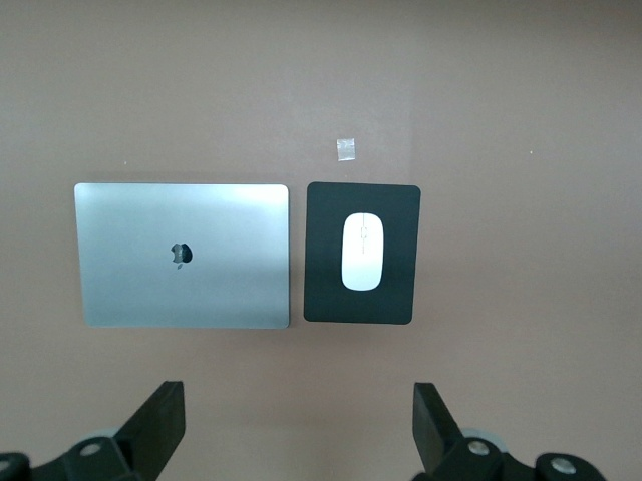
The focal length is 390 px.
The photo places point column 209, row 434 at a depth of 609 mm.
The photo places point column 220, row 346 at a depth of 589 mm.
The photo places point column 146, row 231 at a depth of 552 mm.
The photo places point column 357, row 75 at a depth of 537 mm.
